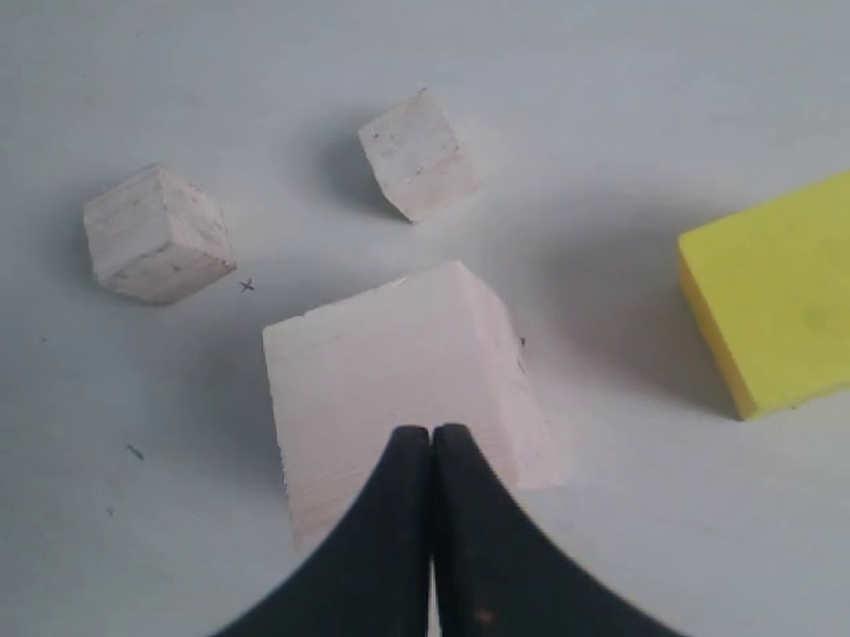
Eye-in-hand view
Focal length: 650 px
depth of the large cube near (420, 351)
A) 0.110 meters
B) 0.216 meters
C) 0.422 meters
B
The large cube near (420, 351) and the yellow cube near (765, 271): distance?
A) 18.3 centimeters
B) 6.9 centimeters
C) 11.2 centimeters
C
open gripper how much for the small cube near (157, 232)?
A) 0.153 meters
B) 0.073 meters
B
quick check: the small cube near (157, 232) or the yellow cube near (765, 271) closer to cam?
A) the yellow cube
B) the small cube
A
